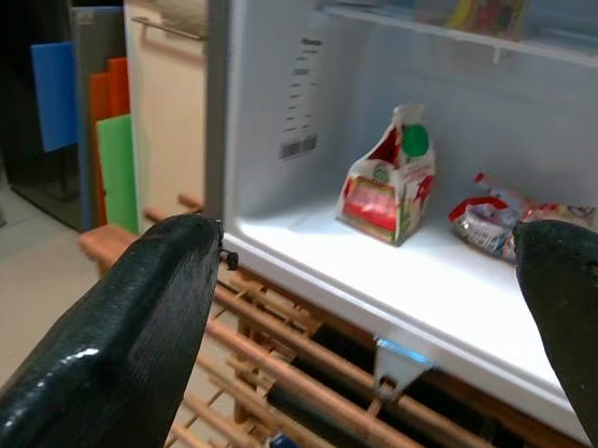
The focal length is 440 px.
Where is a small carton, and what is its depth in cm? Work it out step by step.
Location: (388, 183)
Opposite edges: (371, 234), (415, 104)
Apparent size = sqrt((415 - 371)**2 + (234 - 104)**2) = 137 px
Real size ~ 12.2 cm
Distance = focal length * real size / apparent size = 440 * 12.2 / 137 = 39.2 cm
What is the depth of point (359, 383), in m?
0.312
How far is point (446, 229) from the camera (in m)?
0.423
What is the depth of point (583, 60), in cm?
28.6
